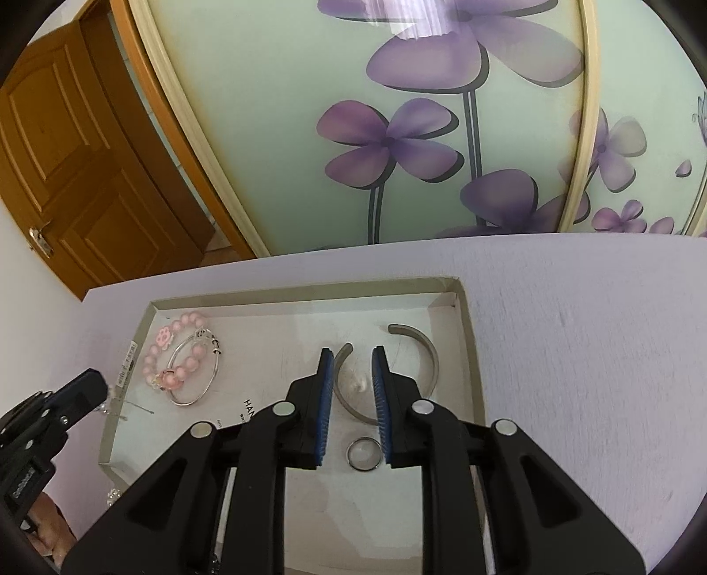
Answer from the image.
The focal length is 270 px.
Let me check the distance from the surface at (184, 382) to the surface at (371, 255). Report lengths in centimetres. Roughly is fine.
20 cm.
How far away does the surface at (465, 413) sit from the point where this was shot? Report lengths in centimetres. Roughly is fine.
13 cm.
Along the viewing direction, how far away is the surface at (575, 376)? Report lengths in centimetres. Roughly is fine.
13 cm.
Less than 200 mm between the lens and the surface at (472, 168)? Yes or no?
No.
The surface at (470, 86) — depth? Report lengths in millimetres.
350 mm.
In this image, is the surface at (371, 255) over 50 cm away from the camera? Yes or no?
No.
